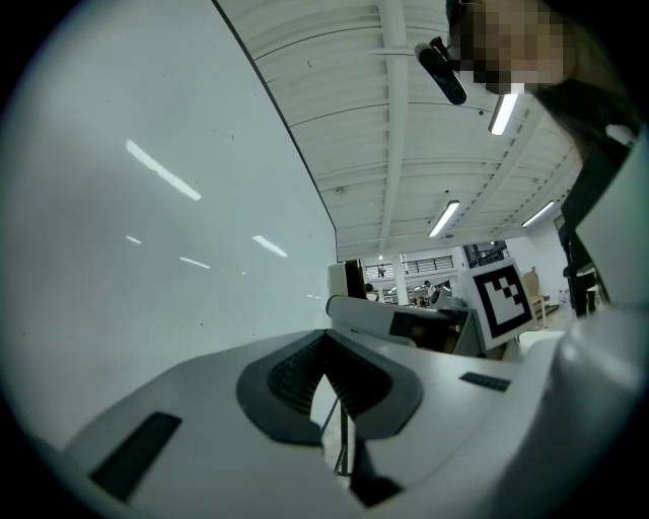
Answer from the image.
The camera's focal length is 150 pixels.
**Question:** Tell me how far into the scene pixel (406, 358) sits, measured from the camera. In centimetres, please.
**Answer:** Roughly 6.2 centimetres from the viewpoint.

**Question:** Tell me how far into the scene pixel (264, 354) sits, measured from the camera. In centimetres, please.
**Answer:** Roughly 6.8 centimetres from the viewpoint.

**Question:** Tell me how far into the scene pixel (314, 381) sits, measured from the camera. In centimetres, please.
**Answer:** Roughly 9.2 centimetres from the viewpoint.

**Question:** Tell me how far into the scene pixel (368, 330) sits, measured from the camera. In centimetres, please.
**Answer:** Roughly 11.2 centimetres from the viewpoint.

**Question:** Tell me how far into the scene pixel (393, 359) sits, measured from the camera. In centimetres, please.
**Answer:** Roughly 6.2 centimetres from the viewpoint.

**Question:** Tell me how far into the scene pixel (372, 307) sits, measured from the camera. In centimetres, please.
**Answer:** Roughly 11.6 centimetres from the viewpoint.

